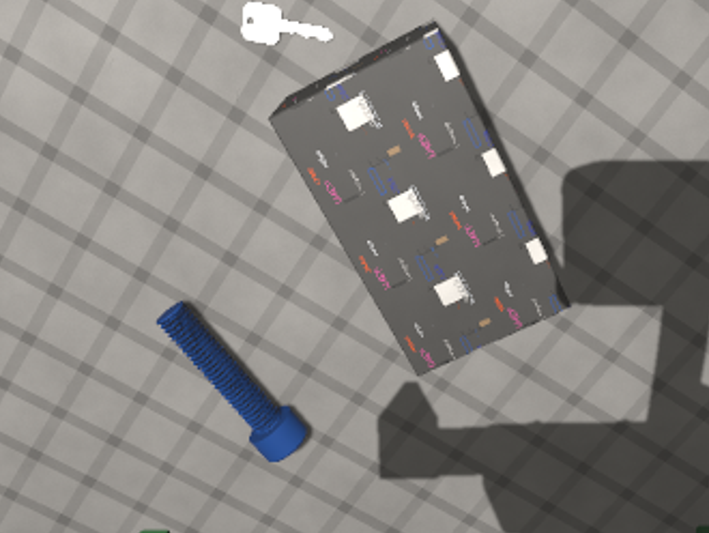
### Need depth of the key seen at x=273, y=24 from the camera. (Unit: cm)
around 41.0 cm

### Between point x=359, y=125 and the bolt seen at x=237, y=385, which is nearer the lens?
point x=359, y=125

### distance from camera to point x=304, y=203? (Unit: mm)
around 448 mm

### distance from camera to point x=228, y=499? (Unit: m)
around 0.529 m

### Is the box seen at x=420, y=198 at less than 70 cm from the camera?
yes

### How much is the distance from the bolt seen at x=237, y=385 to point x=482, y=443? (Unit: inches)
around 6.3 in

